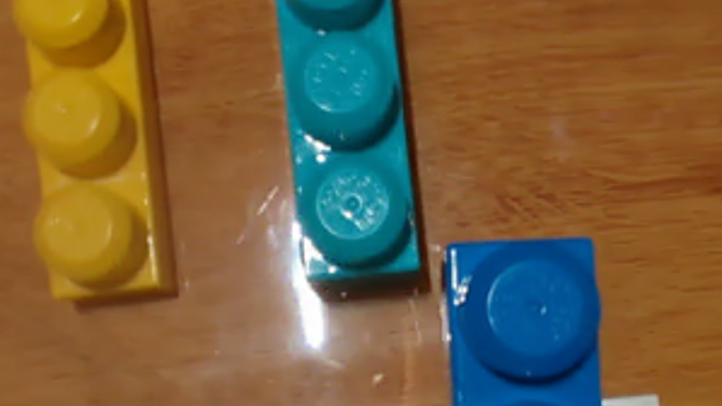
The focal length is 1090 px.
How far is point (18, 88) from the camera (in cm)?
33.3
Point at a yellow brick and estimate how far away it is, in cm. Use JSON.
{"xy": [100, 245], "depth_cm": 28.8}
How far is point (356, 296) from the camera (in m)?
0.322
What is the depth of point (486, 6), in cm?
32.9
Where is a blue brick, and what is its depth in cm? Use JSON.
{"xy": [332, 163], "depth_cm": 27.0}
